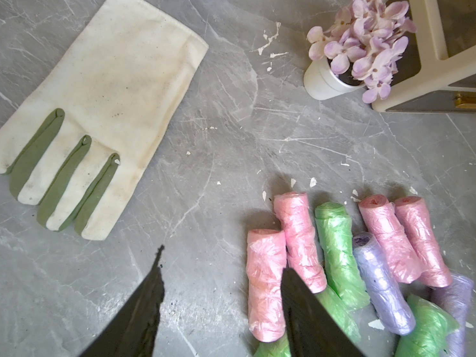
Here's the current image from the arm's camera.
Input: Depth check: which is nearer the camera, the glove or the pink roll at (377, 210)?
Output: The glove
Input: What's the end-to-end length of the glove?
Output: About 0.244 m
